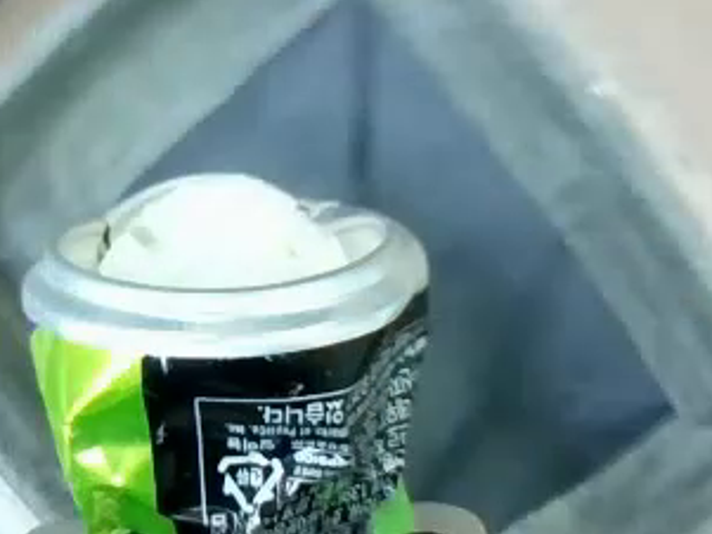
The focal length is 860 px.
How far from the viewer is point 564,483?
333mm

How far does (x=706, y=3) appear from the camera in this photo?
0.299m

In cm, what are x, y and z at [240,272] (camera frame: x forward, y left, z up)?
(11.3, 1.5, -0.1)

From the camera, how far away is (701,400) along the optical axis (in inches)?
12.42

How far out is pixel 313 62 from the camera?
308mm

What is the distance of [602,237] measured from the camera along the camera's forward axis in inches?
12.14

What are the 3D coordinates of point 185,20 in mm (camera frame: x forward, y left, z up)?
(300, 60, 90)

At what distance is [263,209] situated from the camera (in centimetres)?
12.3

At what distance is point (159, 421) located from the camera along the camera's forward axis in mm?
108

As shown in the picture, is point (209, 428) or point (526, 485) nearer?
point (209, 428)

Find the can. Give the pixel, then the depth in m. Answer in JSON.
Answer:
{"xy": [240, 398], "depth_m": 0.107}

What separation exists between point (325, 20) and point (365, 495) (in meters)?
0.221

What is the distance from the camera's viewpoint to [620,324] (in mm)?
318

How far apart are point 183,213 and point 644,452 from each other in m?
0.261

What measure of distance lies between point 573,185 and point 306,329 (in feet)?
0.718

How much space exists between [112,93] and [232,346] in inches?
9.07

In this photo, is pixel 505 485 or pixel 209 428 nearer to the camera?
pixel 209 428

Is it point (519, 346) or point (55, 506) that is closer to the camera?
point (55, 506)

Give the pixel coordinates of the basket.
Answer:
(91, 67)
